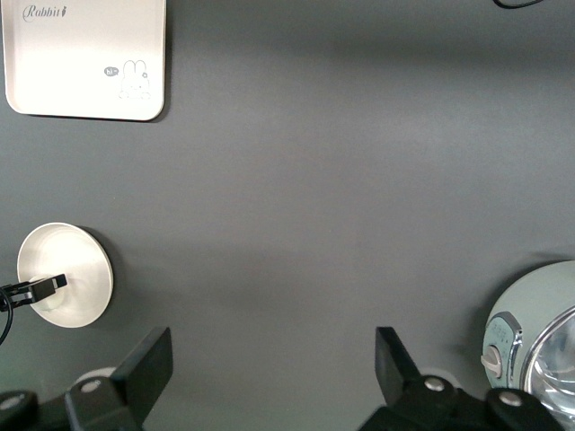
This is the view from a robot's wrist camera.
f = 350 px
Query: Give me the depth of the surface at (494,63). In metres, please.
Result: 0.483 m
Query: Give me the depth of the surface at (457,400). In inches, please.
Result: 3.9 in
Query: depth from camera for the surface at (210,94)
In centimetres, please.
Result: 56.4 cm
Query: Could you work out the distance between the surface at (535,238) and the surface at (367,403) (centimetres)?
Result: 37.5 cm
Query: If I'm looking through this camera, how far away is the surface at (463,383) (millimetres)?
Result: 552 mm
